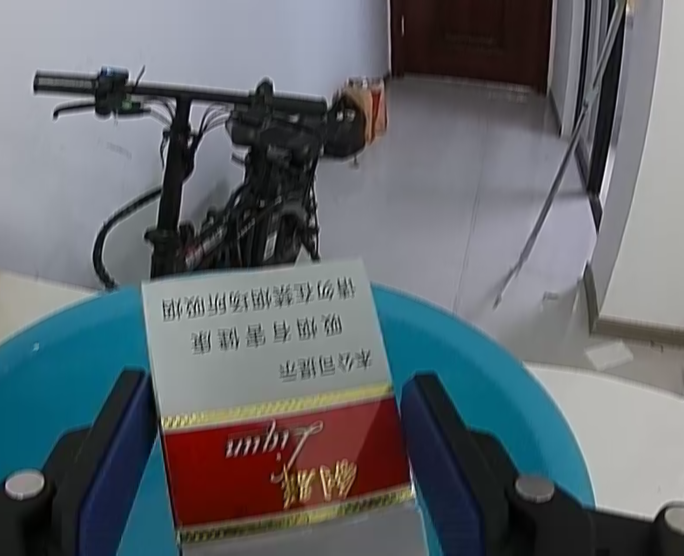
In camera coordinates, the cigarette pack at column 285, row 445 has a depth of 0.11 m.
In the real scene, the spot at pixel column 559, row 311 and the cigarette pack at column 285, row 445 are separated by 1.72 m, point to point.
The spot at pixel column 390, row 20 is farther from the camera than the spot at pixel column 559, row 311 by 1.98 m.
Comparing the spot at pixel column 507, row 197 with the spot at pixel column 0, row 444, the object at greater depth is the spot at pixel column 507, row 197.
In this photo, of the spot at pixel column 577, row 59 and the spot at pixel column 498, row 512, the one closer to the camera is the spot at pixel column 498, row 512.
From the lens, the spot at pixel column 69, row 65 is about 0.97 m away.
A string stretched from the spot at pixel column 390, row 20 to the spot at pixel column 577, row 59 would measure 1.53 m.
